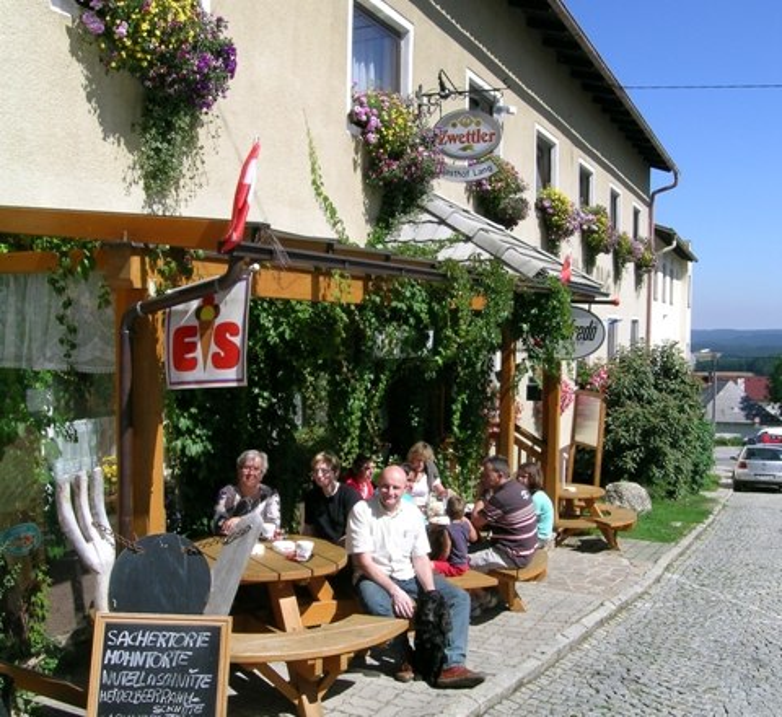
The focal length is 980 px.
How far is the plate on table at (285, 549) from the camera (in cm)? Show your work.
Edges: (271, 547), (295, 547)
True size ≈ 14.4 cm
Size in pixels = 295 - 271 = 24 px
Distance = focal length · true size / size in pixels = 980 · 14.4 / 24 = 588.0 cm
